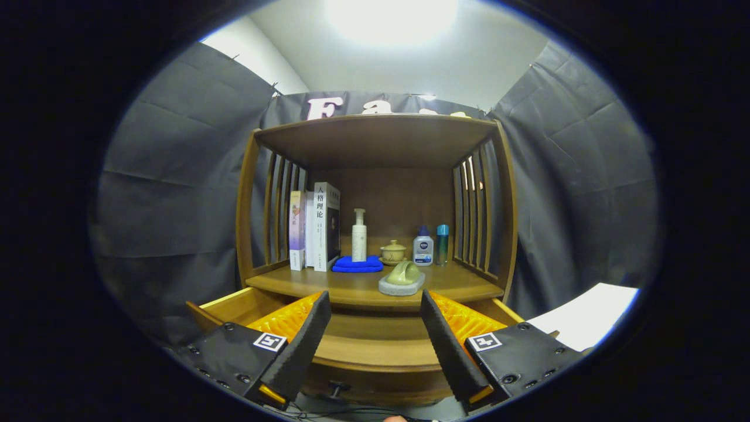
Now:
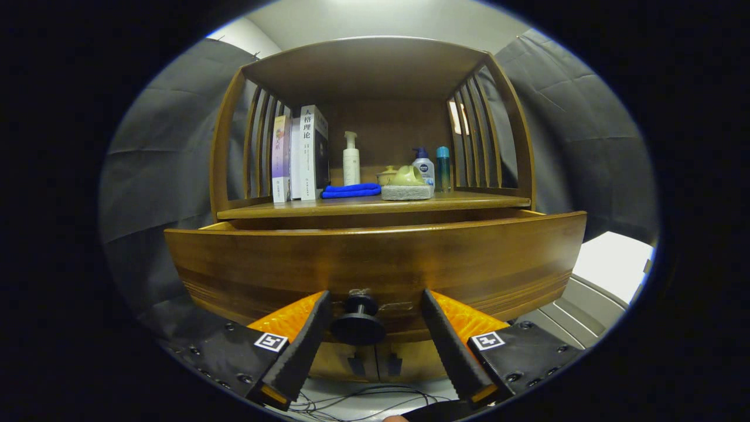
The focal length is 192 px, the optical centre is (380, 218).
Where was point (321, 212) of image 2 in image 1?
[329, 298]
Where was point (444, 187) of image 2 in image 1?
[441, 261]
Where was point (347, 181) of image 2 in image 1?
[354, 255]
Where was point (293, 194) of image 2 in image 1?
[307, 263]
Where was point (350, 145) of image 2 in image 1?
[359, 221]
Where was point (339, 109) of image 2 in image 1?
[351, 175]
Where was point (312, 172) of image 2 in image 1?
[324, 248]
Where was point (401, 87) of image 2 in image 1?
[409, 158]
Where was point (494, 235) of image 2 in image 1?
hidden
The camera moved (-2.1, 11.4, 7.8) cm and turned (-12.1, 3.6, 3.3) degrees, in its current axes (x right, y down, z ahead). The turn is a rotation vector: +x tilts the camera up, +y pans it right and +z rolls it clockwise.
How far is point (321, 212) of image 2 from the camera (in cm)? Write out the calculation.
Match in image 1: (329, 298)
Lens distortion: too large to triangulate
Depth ≈ 24.6 cm
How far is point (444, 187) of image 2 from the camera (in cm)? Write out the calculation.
Match in image 1: (441, 261)
Lens distortion: too large to triangulate
Depth ≈ 50.1 cm
